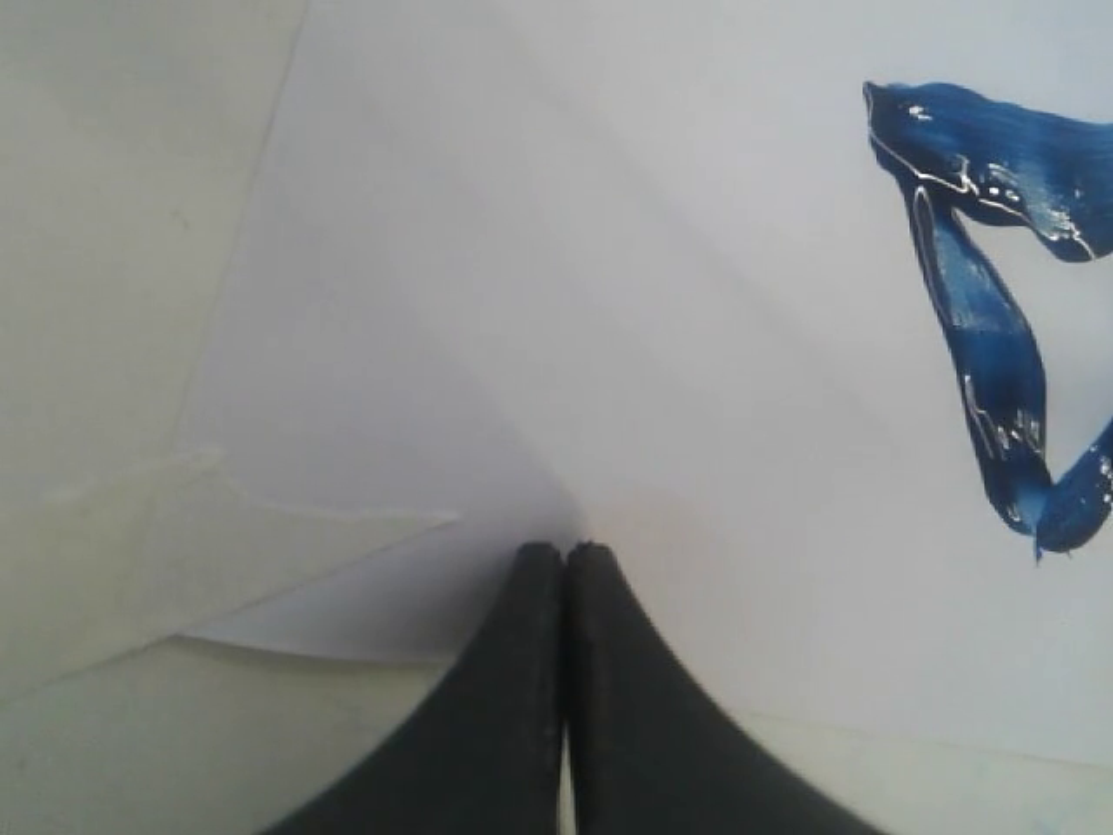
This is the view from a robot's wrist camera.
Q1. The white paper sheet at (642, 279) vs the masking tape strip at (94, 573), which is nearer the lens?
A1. It's the masking tape strip.

